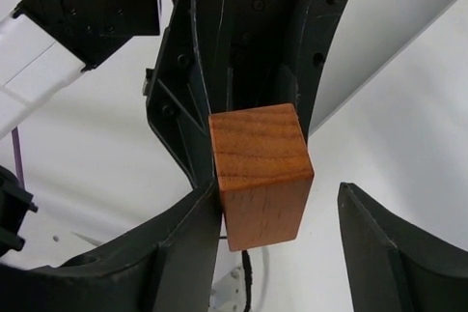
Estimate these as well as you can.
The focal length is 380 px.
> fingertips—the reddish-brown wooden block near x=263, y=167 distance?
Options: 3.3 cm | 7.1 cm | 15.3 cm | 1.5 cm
3.3 cm
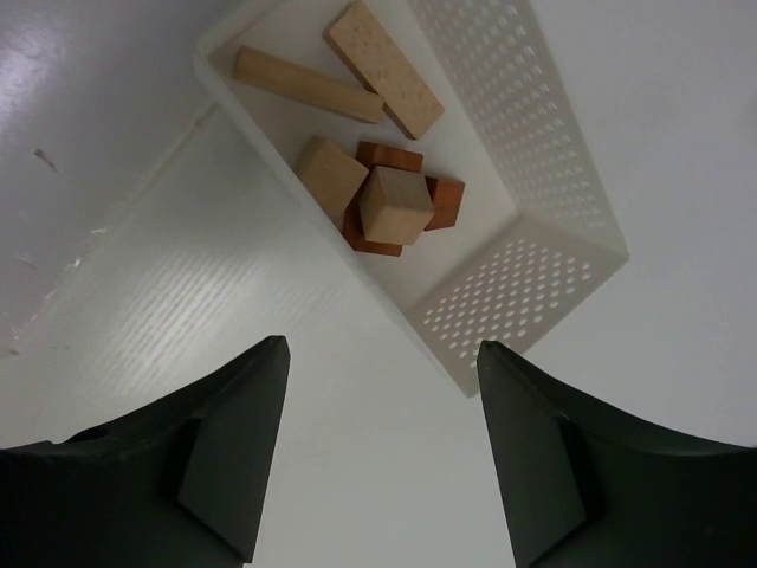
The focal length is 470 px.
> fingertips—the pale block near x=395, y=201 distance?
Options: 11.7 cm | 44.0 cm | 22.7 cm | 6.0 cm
11.7 cm
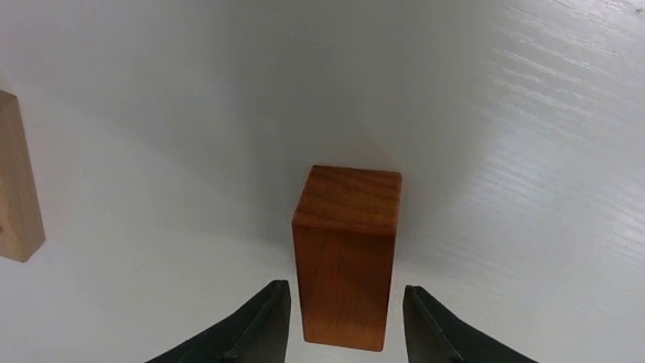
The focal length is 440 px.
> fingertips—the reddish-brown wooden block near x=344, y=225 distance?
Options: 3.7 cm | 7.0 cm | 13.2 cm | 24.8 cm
3.7 cm
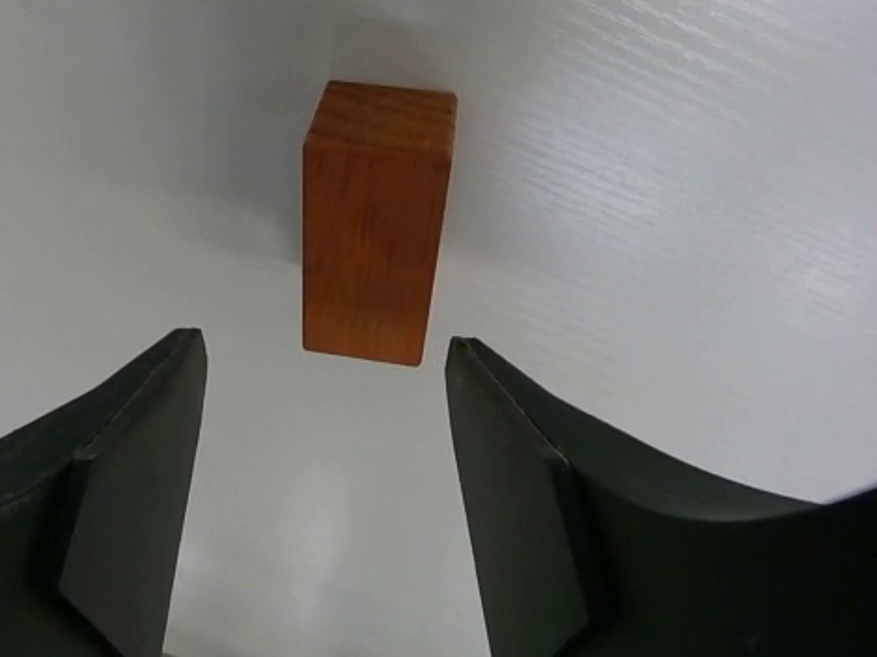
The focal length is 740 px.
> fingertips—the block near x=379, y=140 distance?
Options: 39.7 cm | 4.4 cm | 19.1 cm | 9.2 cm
4.4 cm
